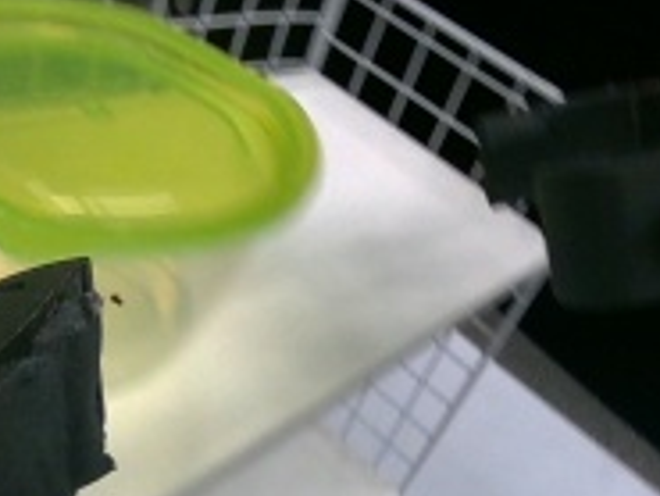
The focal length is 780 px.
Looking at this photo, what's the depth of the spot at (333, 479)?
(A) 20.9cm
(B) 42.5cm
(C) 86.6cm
B
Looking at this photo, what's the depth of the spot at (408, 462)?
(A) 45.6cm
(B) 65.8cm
A
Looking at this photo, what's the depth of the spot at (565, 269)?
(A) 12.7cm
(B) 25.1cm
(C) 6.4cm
A
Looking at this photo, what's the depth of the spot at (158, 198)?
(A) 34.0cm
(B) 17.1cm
B
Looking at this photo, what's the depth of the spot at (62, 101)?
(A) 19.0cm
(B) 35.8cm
A
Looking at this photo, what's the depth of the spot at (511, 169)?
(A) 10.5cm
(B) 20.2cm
B
